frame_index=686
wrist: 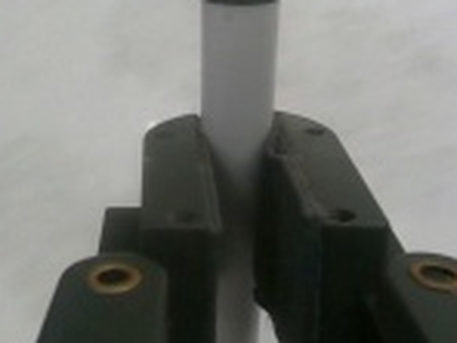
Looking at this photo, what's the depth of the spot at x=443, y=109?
About 23.4 cm
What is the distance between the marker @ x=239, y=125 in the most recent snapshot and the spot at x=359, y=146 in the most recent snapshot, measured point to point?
About 15.1 cm
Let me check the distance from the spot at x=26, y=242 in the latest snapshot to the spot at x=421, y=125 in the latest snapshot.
About 15.7 cm
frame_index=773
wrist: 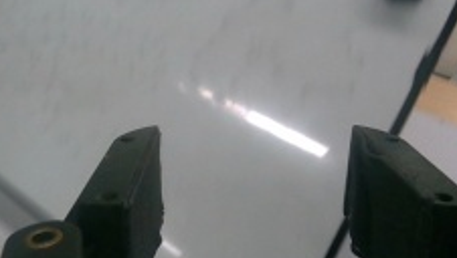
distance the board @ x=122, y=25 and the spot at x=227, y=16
About 6.3 cm
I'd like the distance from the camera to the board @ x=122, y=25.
About 24.3 cm
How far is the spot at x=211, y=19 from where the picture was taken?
About 22.2 cm
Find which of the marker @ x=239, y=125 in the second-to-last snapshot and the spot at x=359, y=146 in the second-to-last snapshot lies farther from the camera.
The spot at x=359, y=146 in the second-to-last snapshot
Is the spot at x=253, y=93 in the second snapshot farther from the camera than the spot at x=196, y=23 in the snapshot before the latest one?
No
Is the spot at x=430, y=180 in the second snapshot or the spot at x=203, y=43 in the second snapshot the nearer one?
The spot at x=430, y=180 in the second snapshot
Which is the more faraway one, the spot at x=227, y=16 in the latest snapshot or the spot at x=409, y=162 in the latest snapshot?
The spot at x=227, y=16 in the latest snapshot
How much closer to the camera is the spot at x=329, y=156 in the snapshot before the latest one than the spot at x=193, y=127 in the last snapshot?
11.7 cm
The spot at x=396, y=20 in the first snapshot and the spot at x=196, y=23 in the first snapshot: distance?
About 8.0 cm
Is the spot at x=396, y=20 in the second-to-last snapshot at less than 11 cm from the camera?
No
